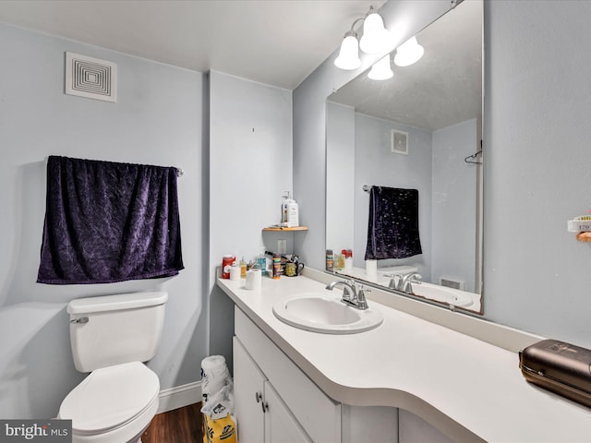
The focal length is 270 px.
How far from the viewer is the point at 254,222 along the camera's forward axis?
79.8 inches

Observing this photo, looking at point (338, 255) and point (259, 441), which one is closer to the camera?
point (259, 441)

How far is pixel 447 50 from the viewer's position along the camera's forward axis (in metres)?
1.07

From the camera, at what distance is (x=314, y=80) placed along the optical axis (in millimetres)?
1885

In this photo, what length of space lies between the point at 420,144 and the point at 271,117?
1253 millimetres

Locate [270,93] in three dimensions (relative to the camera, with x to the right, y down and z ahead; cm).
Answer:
(-20, -99, 210)

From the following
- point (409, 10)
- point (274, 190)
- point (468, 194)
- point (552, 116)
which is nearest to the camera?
point (552, 116)

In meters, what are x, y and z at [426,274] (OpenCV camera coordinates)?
(0.56, 0.23, 1.16)

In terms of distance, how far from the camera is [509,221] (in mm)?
853

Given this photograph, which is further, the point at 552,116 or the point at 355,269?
the point at 355,269

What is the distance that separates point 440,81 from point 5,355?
251 cm

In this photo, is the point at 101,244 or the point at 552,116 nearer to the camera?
the point at 552,116

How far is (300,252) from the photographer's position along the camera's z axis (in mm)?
2084

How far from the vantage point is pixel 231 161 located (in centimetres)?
194

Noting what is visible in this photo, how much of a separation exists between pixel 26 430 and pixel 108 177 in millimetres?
1287

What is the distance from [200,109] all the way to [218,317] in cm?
148

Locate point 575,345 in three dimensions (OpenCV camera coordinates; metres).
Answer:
(0.73, 0.32, 0.71)

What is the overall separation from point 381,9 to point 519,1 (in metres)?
0.67

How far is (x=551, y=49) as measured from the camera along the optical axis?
0.76 meters

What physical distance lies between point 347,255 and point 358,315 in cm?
49

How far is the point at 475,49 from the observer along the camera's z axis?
949mm

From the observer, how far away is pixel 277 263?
1.86m

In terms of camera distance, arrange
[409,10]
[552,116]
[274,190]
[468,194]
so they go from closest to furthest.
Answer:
[552,116], [468,194], [409,10], [274,190]
